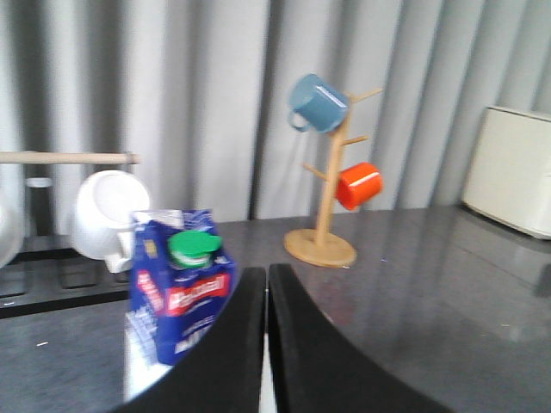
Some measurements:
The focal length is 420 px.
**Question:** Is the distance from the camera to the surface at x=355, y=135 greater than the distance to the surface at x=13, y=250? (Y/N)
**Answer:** Y

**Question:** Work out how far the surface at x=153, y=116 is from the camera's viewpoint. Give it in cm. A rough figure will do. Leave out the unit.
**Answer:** 67

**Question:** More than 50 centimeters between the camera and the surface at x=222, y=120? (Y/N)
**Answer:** Y

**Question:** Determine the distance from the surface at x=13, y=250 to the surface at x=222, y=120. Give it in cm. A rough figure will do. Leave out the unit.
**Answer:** 39

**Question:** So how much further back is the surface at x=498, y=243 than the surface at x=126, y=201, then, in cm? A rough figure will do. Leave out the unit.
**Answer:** 46

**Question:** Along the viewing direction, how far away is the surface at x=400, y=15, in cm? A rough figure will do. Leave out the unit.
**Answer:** 87

